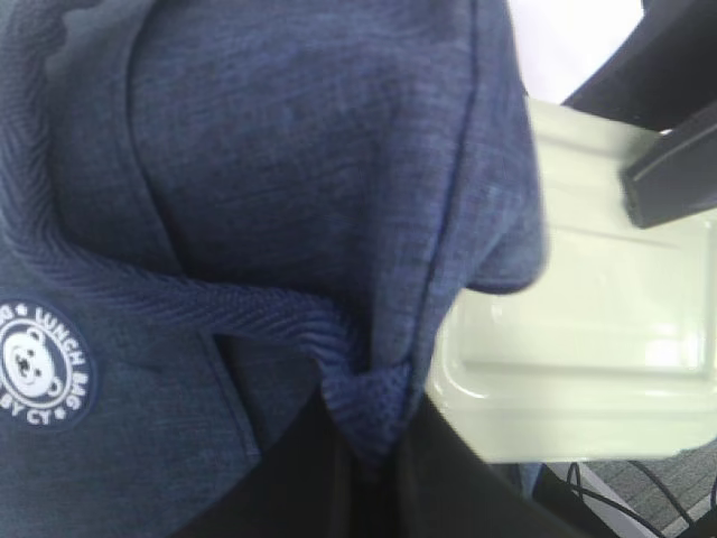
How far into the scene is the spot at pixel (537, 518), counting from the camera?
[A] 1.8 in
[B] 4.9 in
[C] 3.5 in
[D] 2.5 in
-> D
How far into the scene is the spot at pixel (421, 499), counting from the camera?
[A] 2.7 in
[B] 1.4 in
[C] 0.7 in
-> A
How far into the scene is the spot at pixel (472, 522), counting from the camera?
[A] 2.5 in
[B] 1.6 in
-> A
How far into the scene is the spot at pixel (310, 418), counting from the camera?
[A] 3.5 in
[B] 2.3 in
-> A
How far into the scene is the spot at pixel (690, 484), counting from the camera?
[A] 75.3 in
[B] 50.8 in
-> B
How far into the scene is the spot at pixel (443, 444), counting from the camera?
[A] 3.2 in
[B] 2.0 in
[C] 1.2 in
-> A
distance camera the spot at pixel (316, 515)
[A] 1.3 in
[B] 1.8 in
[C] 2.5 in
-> C
